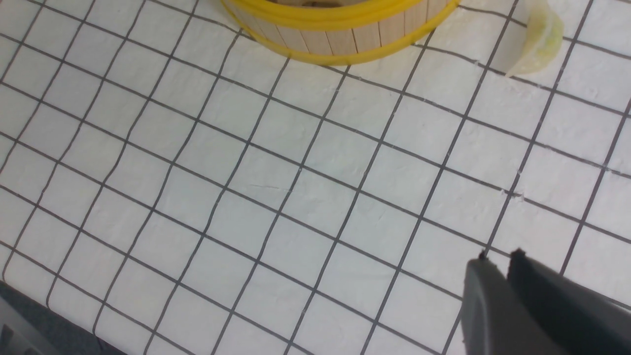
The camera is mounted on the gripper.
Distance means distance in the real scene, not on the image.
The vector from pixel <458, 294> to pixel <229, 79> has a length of twenty-four centimetres.
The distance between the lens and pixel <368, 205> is thirty-two centimetres.
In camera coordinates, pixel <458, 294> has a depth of thirty centimetres.
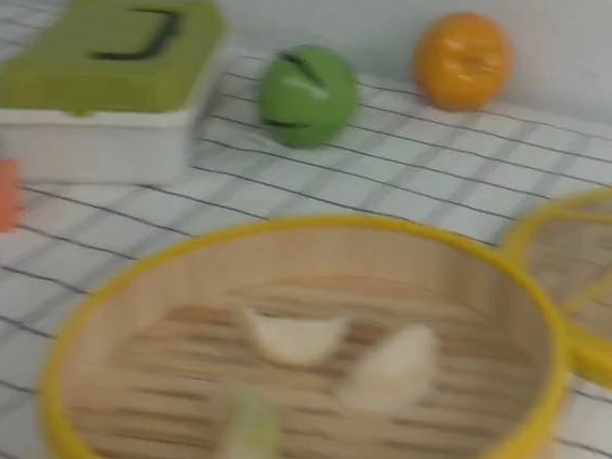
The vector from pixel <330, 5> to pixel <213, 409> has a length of fifty-two centimetres.
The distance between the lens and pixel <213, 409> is forty-four centimetres.
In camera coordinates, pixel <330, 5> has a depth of eighty-seven centimetres.
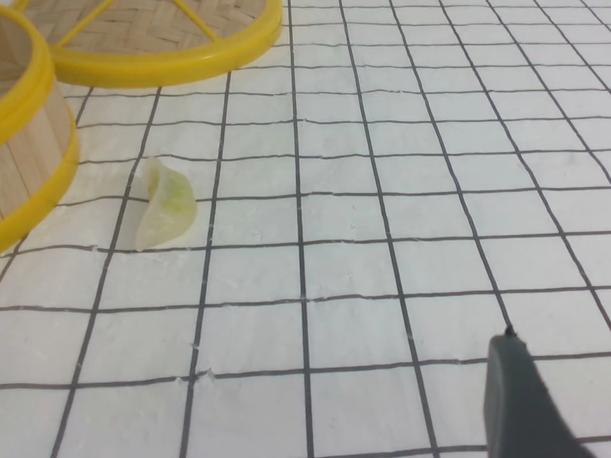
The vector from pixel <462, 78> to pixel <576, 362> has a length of twenty-six centimetres.
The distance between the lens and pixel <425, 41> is forty-nine centimetres.
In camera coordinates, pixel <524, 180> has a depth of thirty-five centimetres.
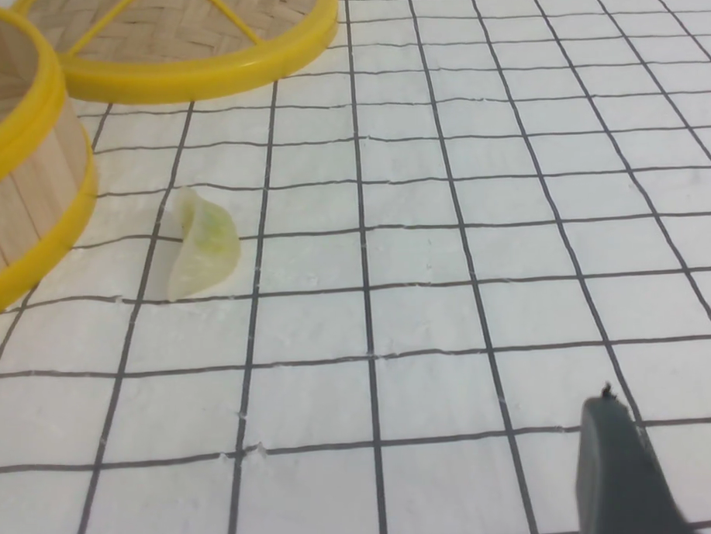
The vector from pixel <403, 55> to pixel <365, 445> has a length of thirty-one centimetres.
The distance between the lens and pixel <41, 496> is twenty-four centimetres.
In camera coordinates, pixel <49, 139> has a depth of thirty-two centimetres.
